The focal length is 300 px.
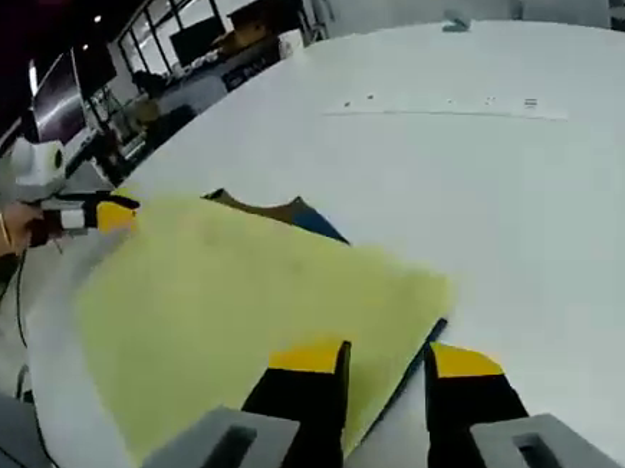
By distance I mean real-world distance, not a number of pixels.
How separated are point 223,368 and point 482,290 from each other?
0.161 metres

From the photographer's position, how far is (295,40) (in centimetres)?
78.3

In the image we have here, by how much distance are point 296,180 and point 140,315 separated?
7.92 inches

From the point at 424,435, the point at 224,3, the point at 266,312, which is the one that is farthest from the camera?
the point at 224,3

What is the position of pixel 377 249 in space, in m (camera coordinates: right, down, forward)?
(0.042, 0.010, 0.195)

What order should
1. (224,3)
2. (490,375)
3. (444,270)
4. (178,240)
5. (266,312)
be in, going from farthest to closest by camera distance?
1. (224,3)
2. (178,240)
3. (266,312)
4. (444,270)
5. (490,375)

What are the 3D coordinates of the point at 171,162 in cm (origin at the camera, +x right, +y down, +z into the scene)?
(-26.5, -12.1, 50.7)

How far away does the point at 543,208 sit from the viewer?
159mm

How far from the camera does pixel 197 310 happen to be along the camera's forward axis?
21.6 centimetres

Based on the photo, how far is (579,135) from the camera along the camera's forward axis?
0.184 metres

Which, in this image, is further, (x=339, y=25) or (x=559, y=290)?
(x=339, y=25)

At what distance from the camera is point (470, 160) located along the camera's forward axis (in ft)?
0.722

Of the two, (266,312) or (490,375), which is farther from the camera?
(266,312)

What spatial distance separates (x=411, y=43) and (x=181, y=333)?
26.44 inches

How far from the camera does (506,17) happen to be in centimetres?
152.6

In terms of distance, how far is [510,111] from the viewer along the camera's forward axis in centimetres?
24.7

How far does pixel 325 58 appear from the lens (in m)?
0.669

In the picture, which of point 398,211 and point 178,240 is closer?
point 398,211

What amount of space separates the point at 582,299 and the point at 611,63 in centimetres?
46.8

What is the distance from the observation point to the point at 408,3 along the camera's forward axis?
6.141 ft

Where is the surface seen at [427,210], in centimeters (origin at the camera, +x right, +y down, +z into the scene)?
(8.1, -1.6, 20.3)

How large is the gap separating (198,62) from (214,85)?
1.347 ft

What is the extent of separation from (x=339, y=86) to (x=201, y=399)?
468 mm
